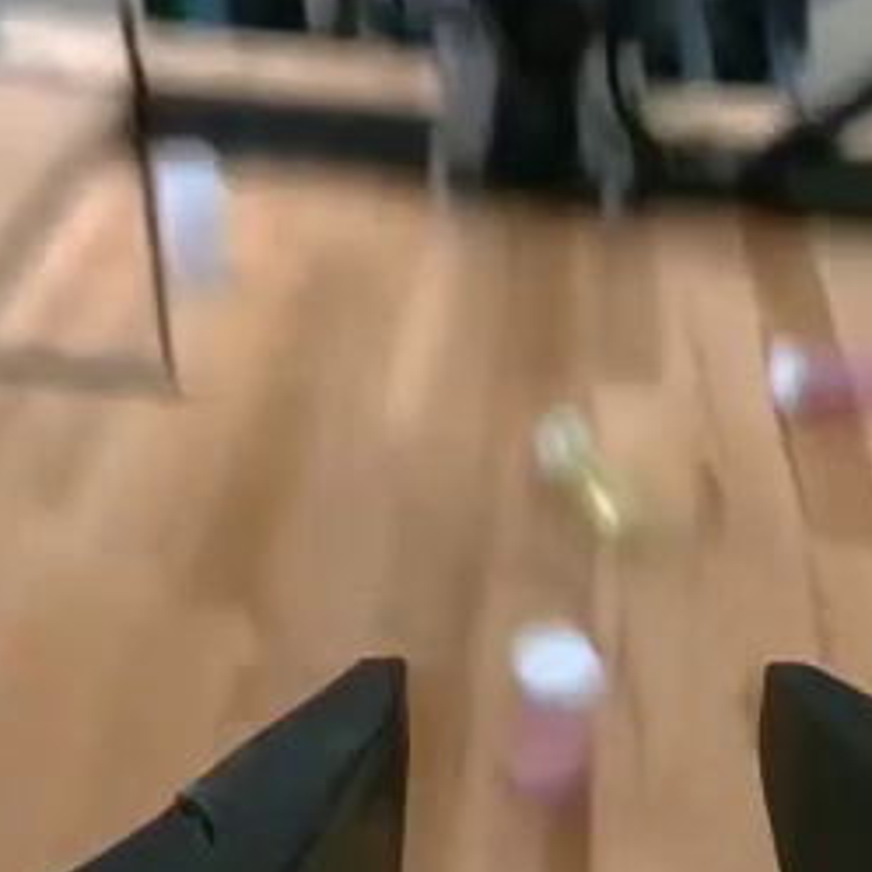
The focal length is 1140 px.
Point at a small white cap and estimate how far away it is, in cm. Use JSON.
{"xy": [551, 653], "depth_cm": 35.3}
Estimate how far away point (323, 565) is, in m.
0.457
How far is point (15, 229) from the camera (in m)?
0.356
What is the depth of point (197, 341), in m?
0.564
